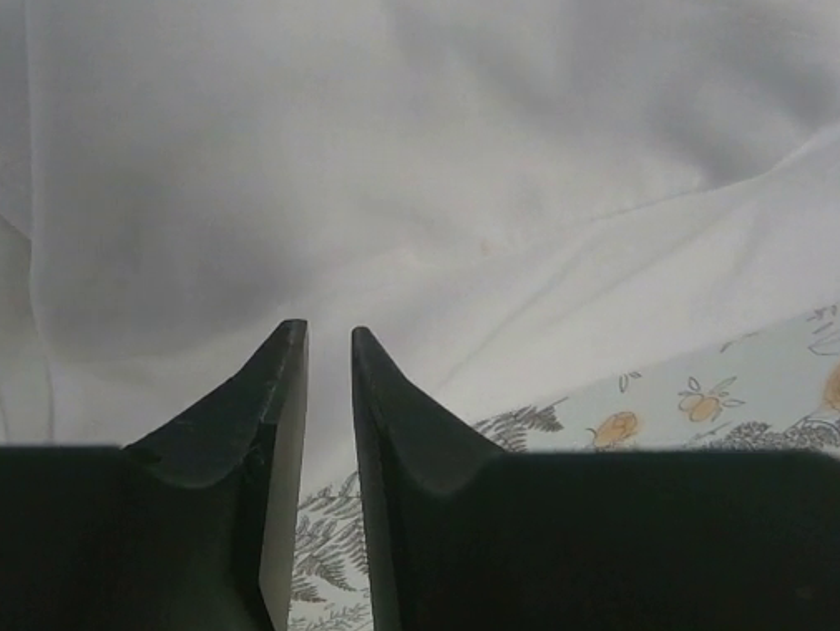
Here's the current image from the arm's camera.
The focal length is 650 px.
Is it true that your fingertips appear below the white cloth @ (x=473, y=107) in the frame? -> Yep.
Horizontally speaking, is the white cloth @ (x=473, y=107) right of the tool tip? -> Yep.
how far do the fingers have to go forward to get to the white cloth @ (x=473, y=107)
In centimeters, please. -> Approximately 4.5 cm.
